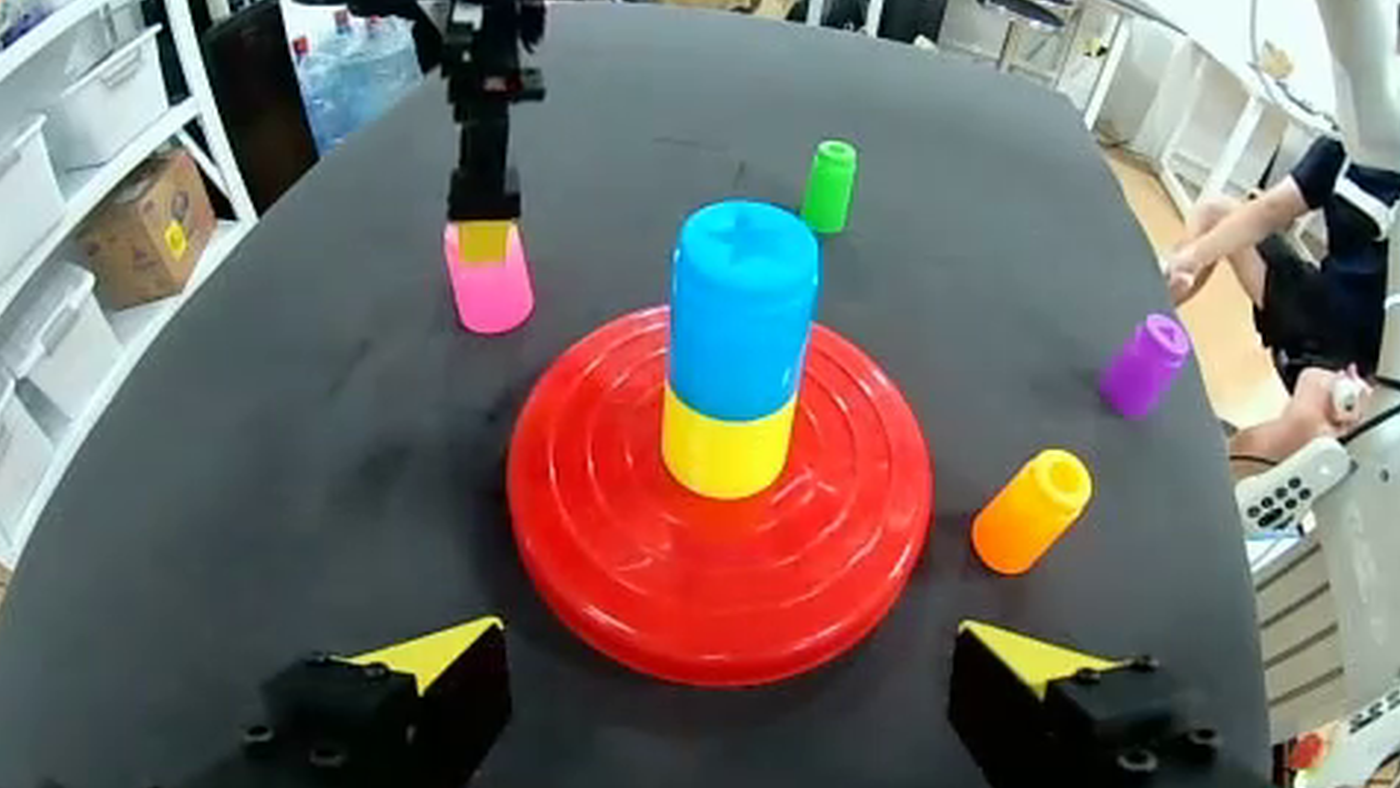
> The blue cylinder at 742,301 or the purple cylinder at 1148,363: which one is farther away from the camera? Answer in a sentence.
Comparing the purple cylinder at 1148,363 and the blue cylinder at 742,301, the more distant object is the purple cylinder.
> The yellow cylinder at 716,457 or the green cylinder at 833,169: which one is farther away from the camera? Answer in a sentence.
Comparing the green cylinder at 833,169 and the yellow cylinder at 716,457, the more distant object is the green cylinder.
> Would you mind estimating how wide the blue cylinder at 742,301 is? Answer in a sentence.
The width across the blue cylinder at 742,301 works out to 39mm.
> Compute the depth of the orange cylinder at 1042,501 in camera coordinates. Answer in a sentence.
The distance between the lens and the orange cylinder at 1042,501 is 206mm.
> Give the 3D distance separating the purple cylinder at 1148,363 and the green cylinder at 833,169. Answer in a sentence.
The straight-line distance between the purple cylinder at 1148,363 and the green cylinder at 833,169 is 209mm.
